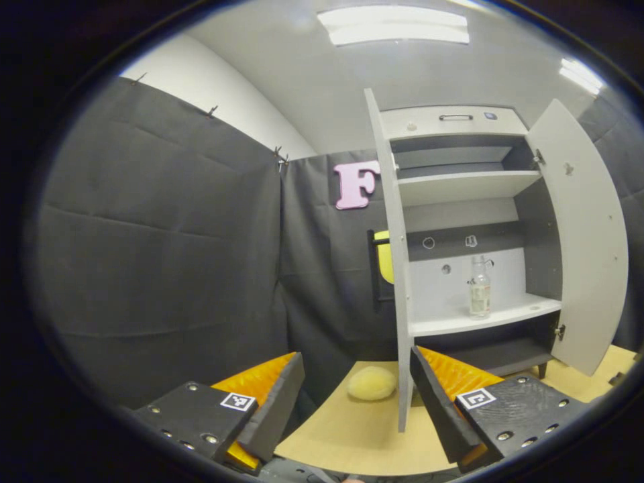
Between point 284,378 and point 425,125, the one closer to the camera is point 284,378.
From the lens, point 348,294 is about 97.1 centimetres away.
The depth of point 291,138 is 213.0 centimetres.
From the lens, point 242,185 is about 92.6 centimetres away.
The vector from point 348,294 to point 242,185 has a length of 76.3 centimetres.
